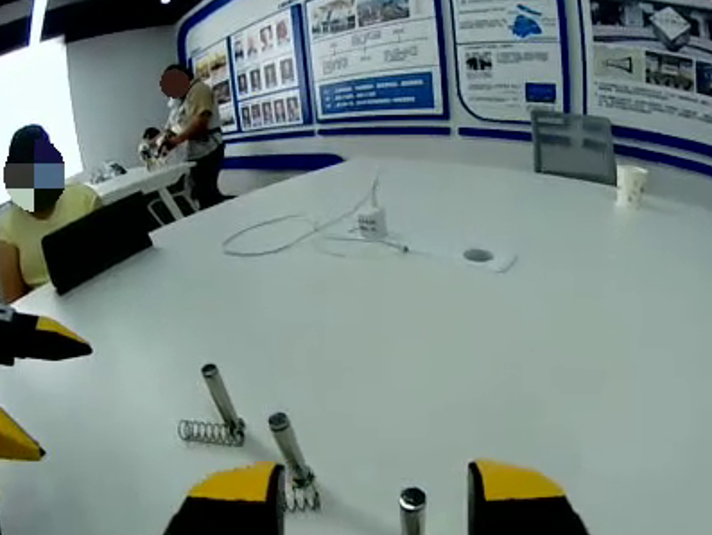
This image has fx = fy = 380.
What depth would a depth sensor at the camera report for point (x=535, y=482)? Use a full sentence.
The distance between the camera and point (x=535, y=482) comes out to 7.8 cm.
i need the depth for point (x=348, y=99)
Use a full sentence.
In this image, the depth of point (x=348, y=99) is roughly 266.5 cm.
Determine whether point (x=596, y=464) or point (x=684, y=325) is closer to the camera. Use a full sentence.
The nearer to the camera, of point (x=596, y=464) and point (x=684, y=325), is point (x=596, y=464).
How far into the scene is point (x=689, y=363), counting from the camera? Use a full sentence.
The image puts point (x=689, y=363) at a depth of 23.4 cm.
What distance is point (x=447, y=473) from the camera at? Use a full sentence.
Point (x=447, y=473) sits 20.2 cm from the camera.
